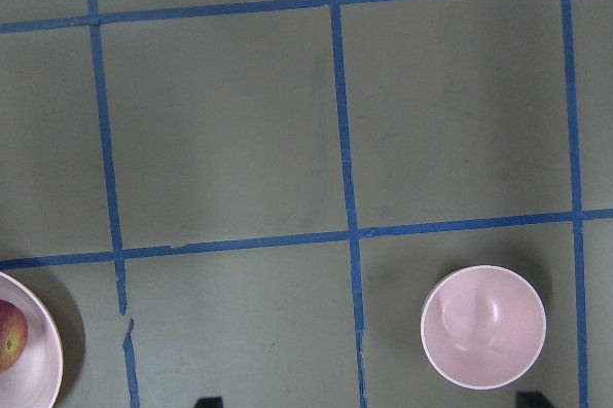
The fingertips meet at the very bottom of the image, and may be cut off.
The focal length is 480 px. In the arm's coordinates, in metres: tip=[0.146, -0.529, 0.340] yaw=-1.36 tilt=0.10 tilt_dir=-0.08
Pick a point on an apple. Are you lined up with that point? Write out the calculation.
Apple: at (12, 319)
Spot straight below the gripper: (336, 286)
Offset right in the image ≈ -0.309 m
Offset up in the image ≈ -0.020 m
Image right, in the arm's axes = (cos(yaw), sin(yaw)) = (cos(-1.36), sin(-1.36)) = (0.209, -0.978)
Image up, in the arm's axes = (-sin(yaw), cos(yaw)) = (0.978, 0.209)
Move = offset right × image right + offset up × image up = -0.309 × (0.209, -0.978) + (-0.020) × (0.978, 0.209) = (-0.084, 0.298) m
New position = tip + move = (0.146, -0.529) + (-0.084, 0.298) = (0.062, -0.231) m
Distance to move = √((-0.084)² + 0.298²) = 0.310 m
Lined up (within 0.02 m)? 0.310 ≥ 0.02, so no
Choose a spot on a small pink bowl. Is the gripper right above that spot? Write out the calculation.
Small pink bowl: at (483, 322)
Spot straight below the gripper: (336, 286)
Offset right in the image ≈ 0.155 m
Offset up in the image ≈ -0.041 m
Image right, in the arm's axes = (cos(yaw), sin(yaw)) = (cos(-1.36), sin(-1.36)) = (0.209, -0.978)
Image up, in the arm's axes = (-sin(yaw), cos(yaw)) = (0.978, 0.209)
Move = offset right × image right + offset up × image up = 0.155 × (0.209, -0.978) + (-0.041) × (0.978, 0.209) = (-0.008, -0.160) m
New position = tip + move = (0.146, -0.529) + (-0.008, -0.160) = (0.138, -0.689) m
Distance to move = √((-0.008)² + (-0.160)²) = 0.160 m
Lined up (within 0.02 m)? 0.160 ≥ 0.02, so no
